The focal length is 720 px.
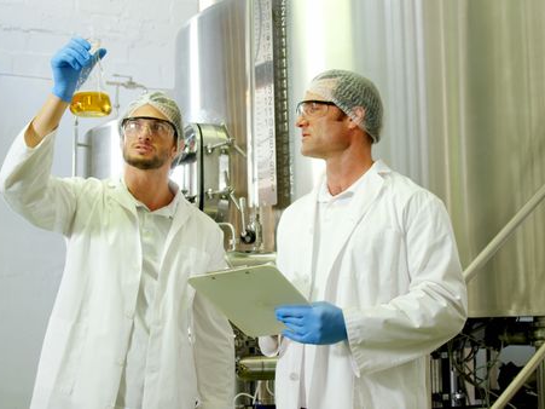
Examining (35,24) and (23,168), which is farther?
(35,24)

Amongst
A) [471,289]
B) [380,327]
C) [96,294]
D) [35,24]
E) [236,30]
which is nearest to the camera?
[380,327]

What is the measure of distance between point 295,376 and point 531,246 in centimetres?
123

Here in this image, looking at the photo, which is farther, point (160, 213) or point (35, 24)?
point (35, 24)

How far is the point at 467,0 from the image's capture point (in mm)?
2449

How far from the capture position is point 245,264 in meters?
2.48

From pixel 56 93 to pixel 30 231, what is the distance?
2.96 meters

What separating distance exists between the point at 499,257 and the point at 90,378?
141 cm

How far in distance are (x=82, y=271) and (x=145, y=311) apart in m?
0.17

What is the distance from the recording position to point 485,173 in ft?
7.81

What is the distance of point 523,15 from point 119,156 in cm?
245

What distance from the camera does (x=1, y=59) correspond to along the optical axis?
4.39 m

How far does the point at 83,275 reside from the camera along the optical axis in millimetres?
1691

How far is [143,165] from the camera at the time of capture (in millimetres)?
1797

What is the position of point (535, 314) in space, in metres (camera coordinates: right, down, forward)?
(0.88, 0.37, 2.37)

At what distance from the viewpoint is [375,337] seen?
4.47ft

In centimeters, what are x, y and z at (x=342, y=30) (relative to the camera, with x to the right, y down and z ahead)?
(25, -61, 251)

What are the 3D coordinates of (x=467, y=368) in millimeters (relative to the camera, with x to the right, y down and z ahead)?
(798, 673, 2915)

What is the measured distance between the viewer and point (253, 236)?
2657mm

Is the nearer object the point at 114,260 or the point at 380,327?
the point at 380,327

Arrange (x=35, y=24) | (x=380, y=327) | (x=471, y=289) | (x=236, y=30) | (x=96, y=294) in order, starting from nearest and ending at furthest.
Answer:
1. (x=380, y=327)
2. (x=96, y=294)
3. (x=471, y=289)
4. (x=236, y=30)
5. (x=35, y=24)

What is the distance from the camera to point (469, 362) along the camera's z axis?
303 cm

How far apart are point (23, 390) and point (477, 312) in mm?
2896
